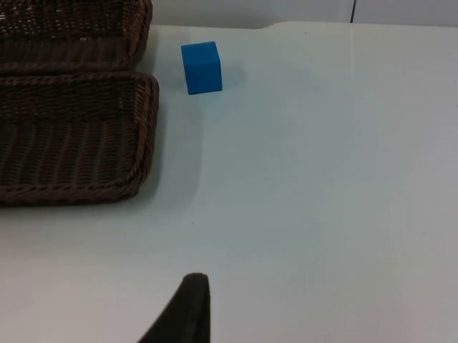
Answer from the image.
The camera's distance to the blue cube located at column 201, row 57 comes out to 588 millimetres.
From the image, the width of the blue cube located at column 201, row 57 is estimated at 48 millimetres.
